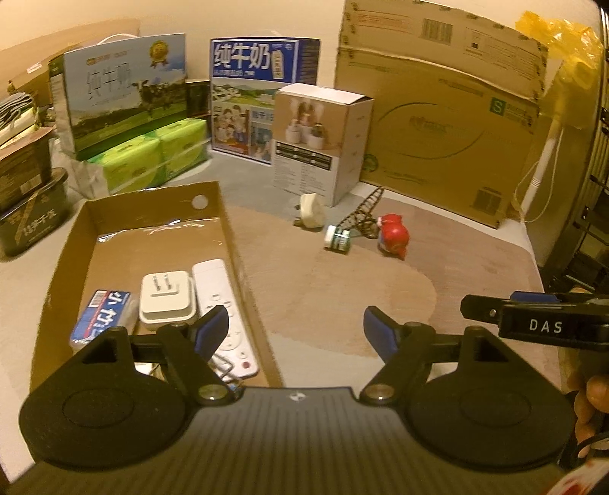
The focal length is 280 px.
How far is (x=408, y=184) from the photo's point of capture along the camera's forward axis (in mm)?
533

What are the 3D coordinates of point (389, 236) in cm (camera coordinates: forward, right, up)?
(37.8, 12.8, 0.5)

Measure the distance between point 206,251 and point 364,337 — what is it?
9.00 inches

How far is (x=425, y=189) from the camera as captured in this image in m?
0.52

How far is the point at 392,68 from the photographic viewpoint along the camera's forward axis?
0.42m

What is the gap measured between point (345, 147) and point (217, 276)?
0.914ft

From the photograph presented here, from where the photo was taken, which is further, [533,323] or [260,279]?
[260,279]

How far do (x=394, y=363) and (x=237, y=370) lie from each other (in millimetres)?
200

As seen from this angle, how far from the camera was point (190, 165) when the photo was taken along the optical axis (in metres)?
0.56

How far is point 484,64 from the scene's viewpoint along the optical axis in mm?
335

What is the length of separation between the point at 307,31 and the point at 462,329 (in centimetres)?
120.0

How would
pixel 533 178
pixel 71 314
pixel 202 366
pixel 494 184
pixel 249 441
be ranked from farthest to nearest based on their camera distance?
pixel 533 178, pixel 494 184, pixel 71 314, pixel 202 366, pixel 249 441

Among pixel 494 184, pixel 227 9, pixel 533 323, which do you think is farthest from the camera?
pixel 227 9

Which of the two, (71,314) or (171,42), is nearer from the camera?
(71,314)

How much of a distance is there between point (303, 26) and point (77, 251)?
3.855 feet

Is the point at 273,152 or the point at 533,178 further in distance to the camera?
the point at 533,178

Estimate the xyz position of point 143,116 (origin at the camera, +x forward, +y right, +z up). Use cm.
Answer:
(45.7, -29.9, 24.2)

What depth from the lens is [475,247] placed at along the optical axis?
16.97 inches

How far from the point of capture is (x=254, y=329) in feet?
0.82

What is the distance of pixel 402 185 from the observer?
0.54 m

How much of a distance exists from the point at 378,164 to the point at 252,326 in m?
0.42

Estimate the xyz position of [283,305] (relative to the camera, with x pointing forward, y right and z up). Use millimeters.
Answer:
(316, -15, -74)

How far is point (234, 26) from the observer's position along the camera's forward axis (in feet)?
3.46
